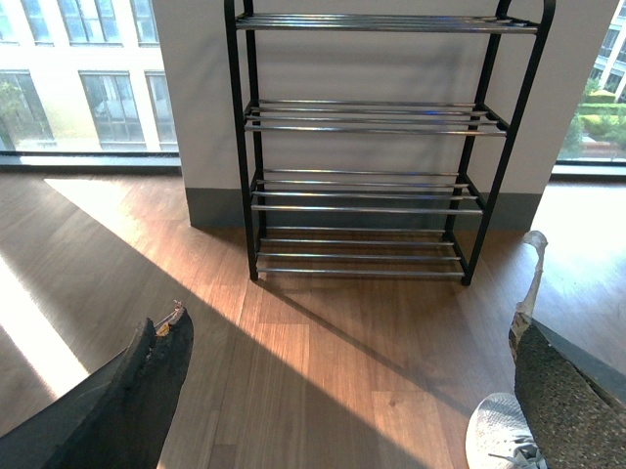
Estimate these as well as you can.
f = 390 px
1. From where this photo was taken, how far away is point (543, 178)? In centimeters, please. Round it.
roughly 100 centimeters
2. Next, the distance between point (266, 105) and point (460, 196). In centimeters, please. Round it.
roughly 53 centimeters
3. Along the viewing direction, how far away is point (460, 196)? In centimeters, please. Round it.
roughly 99 centimeters
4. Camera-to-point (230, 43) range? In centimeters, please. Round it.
roughly 59 centimeters
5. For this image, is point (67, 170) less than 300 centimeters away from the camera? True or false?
true
